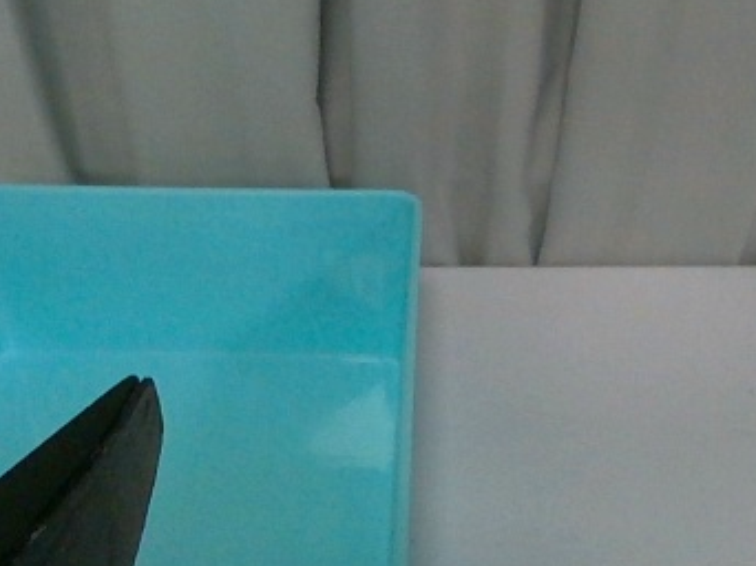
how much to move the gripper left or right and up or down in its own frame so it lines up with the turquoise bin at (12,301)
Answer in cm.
Shift 22.7 cm left and 21.3 cm down.
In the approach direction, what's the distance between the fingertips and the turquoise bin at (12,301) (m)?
About 0.301 m along the axis.
